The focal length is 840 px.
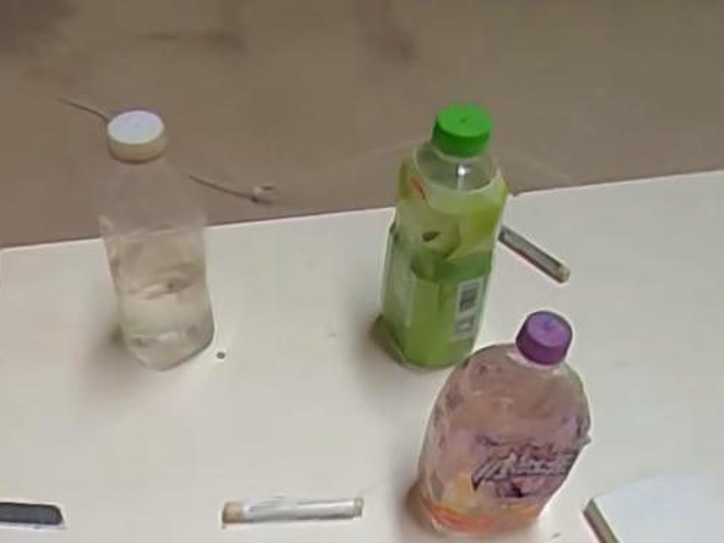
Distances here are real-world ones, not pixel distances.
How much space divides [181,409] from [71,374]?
105 mm

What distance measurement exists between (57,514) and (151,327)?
6.62 inches

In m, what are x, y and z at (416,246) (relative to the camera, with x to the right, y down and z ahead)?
(0.041, -0.019, 0.632)

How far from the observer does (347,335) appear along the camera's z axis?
0.752 m

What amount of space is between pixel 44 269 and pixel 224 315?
0.186 m

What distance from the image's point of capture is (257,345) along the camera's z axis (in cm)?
73.0

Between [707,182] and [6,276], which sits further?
[707,182]

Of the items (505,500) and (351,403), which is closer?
(505,500)

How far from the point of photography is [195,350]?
2.379ft

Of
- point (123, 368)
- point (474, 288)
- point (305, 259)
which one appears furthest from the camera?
point (305, 259)

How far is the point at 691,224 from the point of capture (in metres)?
0.848

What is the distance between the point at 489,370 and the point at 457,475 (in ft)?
0.242

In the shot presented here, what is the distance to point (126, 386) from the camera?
70.7 centimetres

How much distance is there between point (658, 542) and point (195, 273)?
1.350 feet

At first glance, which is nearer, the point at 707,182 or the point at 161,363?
the point at 161,363

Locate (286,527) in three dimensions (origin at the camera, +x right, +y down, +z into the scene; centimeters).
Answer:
(-5.4, 18.5, 60.8)

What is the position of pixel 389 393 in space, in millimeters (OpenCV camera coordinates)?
(23, 103, 714)

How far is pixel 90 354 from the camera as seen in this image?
0.726 meters

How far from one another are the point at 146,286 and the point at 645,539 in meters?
0.428

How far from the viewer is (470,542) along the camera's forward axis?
612 millimetres

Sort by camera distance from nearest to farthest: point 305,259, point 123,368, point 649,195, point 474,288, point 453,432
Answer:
point 453,432 < point 474,288 < point 123,368 < point 305,259 < point 649,195

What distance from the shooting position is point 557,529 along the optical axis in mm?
620

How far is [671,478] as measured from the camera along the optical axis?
25.15 inches
